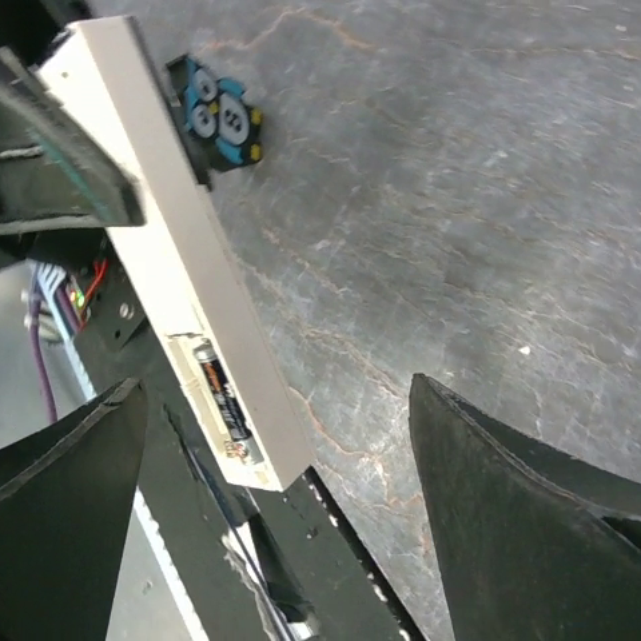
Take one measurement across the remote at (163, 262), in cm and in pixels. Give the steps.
True size ≈ 3.3 cm
Endpoints: (130, 277), (223, 236)
Size in pixels = √((223 - 130)² + (277 - 236)²) = 102 px
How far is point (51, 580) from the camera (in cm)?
8.7
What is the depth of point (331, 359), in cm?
31.9
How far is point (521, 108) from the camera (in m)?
0.276
